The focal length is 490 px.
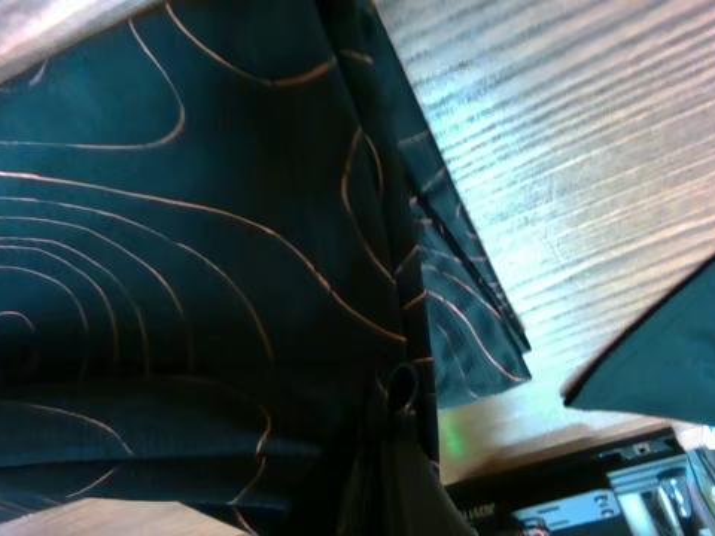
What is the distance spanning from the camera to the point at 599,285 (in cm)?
20.0

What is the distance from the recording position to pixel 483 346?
208mm

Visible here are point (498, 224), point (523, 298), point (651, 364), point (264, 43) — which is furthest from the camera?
point (651, 364)

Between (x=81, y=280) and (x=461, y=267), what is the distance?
5.19 inches

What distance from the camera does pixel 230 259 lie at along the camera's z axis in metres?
0.154

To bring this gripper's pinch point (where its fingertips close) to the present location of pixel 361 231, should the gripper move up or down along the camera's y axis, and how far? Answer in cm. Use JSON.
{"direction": "up", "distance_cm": 4.5}

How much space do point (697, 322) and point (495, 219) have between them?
0.127 m

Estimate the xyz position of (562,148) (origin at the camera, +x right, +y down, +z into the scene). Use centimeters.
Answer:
(6.4, -3.7, 14.8)

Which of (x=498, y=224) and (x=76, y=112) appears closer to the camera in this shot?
(x=76, y=112)

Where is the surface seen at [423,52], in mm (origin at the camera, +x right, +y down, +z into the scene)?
(17, -56, 125)

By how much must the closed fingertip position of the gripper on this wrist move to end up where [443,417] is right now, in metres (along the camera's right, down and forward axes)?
(0.047, 0.052, 0.184)

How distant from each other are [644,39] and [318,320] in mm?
124

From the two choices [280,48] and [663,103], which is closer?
[280,48]

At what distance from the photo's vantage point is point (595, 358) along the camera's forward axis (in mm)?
243

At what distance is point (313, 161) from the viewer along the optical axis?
5.27 inches

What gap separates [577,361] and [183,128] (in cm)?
21.3

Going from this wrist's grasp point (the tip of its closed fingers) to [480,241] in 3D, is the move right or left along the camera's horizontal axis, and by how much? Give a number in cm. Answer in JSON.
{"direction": "right", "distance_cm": 4.3}

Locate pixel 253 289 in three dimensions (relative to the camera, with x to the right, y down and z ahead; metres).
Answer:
(-0.033, 0.007, 0.158)

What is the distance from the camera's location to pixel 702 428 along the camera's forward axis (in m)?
0.317

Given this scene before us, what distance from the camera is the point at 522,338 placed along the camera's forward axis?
0.221 m

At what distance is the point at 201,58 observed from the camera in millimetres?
120

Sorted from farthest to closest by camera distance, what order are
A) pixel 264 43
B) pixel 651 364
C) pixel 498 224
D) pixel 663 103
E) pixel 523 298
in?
pixel 651 364 > pixel 523 298 > pixel 498 224 > pixel 663 103 > pixel 264 43

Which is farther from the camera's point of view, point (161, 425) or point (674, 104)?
point (161, 425)

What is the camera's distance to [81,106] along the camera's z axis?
0.128 m

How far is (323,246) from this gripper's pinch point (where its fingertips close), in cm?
6.7

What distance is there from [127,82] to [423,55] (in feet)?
0.251

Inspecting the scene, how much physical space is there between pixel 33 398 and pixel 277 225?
12.5 cm
